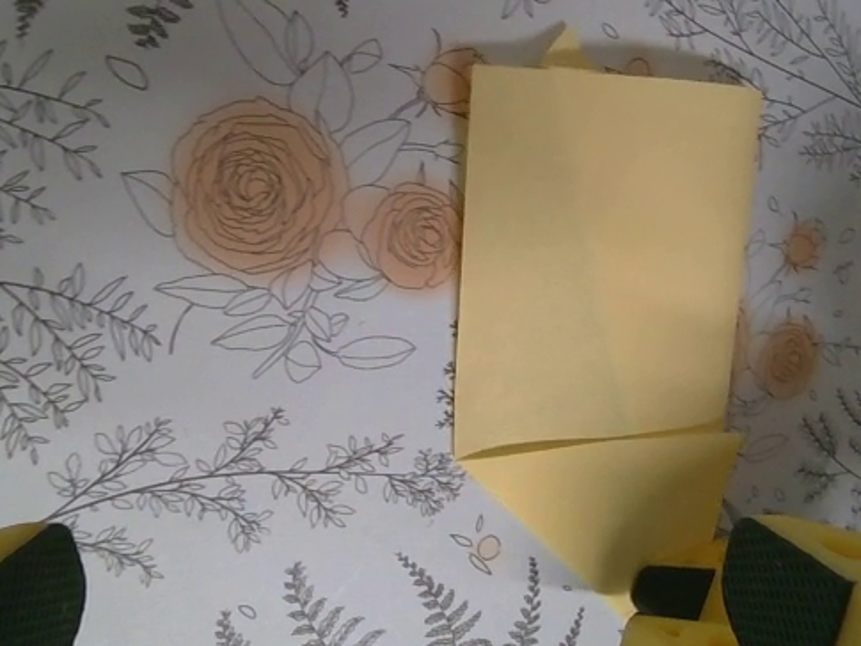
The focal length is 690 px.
est. length of the paper at pixel (608, 183) = 0.148 metres
the paper at pixel (608, 183) camera depth = 0.193 metres
